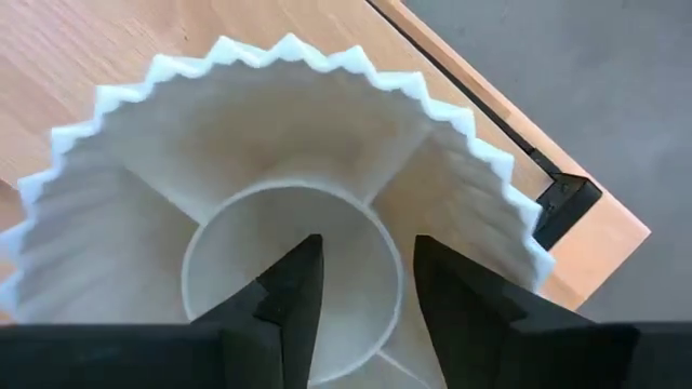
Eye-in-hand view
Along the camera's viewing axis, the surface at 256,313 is 2.4 inches out.
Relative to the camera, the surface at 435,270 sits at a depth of 3.5 inches.
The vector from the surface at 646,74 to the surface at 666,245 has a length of 7.4 inches.
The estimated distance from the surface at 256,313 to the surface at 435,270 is 1.8 inches.
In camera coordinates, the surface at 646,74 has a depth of 13.8 inches.
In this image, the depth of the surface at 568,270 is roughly 13.4 inches.
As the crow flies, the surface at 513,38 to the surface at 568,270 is 9.1 inches.
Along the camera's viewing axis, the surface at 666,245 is 15.1 inches out.
